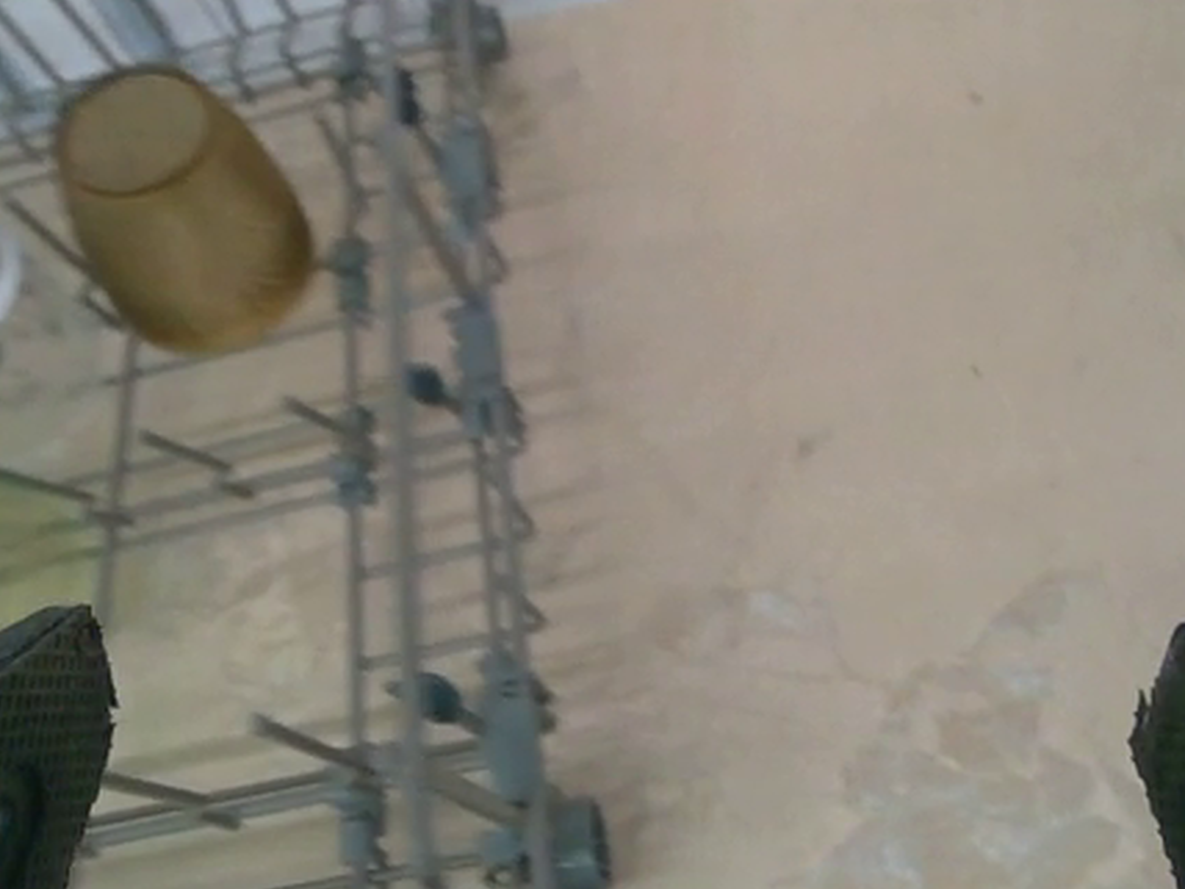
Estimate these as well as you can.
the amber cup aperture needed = 6.6 cm
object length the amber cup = 9.7 cm
